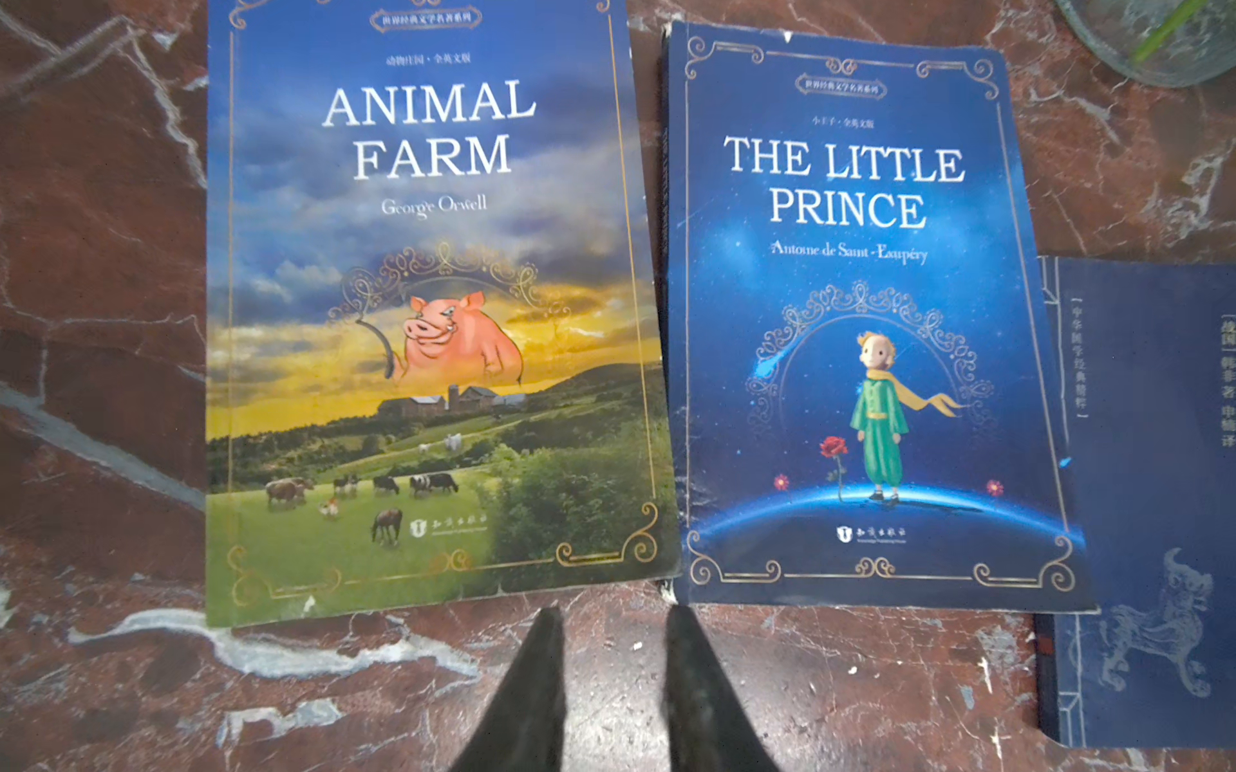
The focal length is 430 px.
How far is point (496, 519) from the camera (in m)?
0.141
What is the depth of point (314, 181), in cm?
15.0
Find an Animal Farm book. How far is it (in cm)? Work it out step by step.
Position in the image: (440, 432)
Endpoints: (208, 312), (656, 312)
Span in the image = 656 - 208 = 448 px
Real span ≈ 14.9 cm
Distance = focal length · real span / span in the image = 430 · 14.9 / 448 = 14.3 cm
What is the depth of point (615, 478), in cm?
14.2
